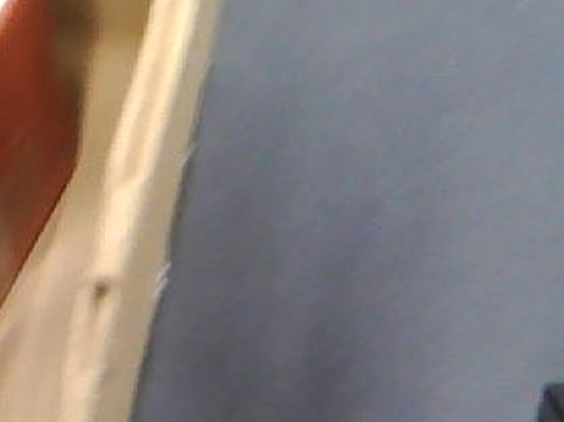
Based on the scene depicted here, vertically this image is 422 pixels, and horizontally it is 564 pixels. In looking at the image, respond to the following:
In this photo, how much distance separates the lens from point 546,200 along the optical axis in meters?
0.42

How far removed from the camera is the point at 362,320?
394mm

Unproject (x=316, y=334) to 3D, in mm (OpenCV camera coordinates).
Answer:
(13, 47, 389)

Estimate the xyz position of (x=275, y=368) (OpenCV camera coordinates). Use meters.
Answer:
(-0.003, 0.060, 0.381)

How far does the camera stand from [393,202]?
1.358ft

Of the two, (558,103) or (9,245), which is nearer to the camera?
(9,245)

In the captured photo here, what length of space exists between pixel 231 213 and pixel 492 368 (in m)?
0.12

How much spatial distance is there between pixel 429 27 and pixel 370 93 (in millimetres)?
45

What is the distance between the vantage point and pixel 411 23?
450mm

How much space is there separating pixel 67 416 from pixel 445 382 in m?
0.24

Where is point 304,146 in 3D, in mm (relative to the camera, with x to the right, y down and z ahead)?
(9, -27, 420)

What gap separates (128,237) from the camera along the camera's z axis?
176 mm

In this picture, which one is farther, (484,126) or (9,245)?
(484,126)

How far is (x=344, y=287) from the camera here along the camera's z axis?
15.67 inches

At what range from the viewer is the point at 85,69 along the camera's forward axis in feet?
1.38

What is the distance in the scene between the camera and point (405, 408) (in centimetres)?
38.1

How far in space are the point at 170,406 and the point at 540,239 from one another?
162mm

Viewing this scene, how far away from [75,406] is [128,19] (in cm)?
26.5

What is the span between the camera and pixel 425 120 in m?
0.43

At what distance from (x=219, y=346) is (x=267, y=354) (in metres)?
0.02
